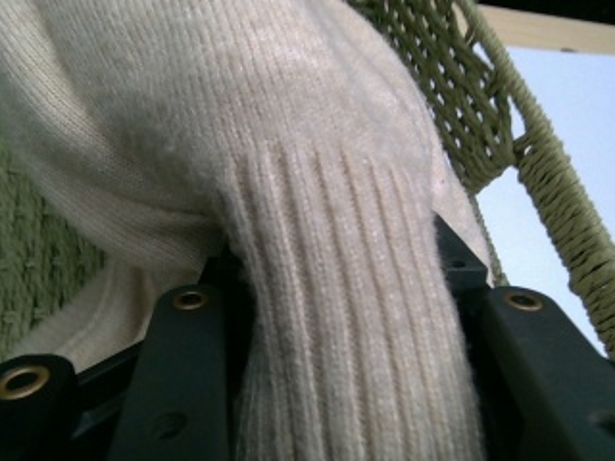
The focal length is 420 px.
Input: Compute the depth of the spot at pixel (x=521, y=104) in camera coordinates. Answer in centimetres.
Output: I'd estimate 15.4 cm.
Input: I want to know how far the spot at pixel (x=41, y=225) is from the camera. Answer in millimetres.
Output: Roughly 189 mm.
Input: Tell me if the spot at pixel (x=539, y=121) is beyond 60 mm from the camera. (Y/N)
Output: Y
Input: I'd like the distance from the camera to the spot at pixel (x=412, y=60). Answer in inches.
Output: The camera is 8.6 in from the spot at pixel (x=412, y=60).
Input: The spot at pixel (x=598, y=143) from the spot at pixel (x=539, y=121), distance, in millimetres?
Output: Roughly 289 mm.
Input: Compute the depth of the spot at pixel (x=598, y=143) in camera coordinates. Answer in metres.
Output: The spot at pixel (x=598, y=143) sits about 0.373 m away.
